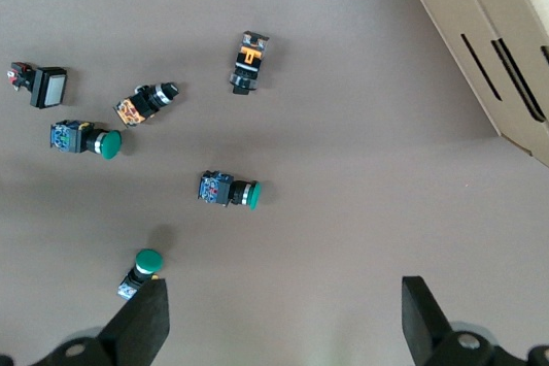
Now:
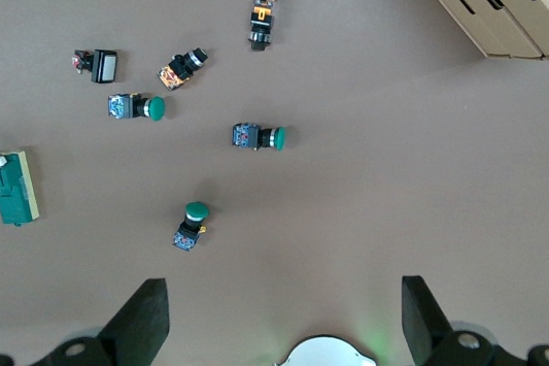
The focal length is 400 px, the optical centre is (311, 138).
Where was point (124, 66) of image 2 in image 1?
[74, 87]
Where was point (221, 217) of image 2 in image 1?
[177, 267]
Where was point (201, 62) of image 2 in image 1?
[169, 99]
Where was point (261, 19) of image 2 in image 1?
[248, 62]
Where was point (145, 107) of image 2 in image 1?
[97, 143]
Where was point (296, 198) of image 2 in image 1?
[264, 257]
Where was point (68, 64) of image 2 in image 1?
[2, 78]
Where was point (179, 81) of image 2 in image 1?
[141, 119]
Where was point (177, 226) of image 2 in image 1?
[124, 273]
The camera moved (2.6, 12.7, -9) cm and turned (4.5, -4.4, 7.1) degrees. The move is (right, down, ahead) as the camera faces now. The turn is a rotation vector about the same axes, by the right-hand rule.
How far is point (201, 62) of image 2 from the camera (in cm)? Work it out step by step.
Match in image 1: (169, 99)
Lens distortion: small
With the camera's turn undone = (169, 99) rotated by (-4.5, 4.4, -7.1) degrees = (201, 147)
Parallax in y = 147 - 62 = 85 px
Pixels from centre = 147 - 138 = 9 px
Depth = (focal length × move down - pixels from centre × move ahead) / parallax = (400 × 12.7 - 9 × (-9)) / 85 = (5080 - (-81)) / 85 = 5161 / 85 = 60.7 cm
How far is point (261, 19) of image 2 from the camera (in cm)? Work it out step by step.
Match in image 1: (248, 62)
Lens distortion: small
With the camera's turn undone = (248, 62) rotated by (-4.5, 4.4, -7.1) degrees = (273, 101)
Parallax in y = 101 - 19 = 82 px
Pixels from centre = 101 - 138 = -37 px
Depth = (focal length × move down - pixels from centre × move ahead) / parallax = (400 × 12.7 - (-37) × (-9)) / 82 = (5080 - 333) / 82 = 4747 / 82 = 57.9 cm
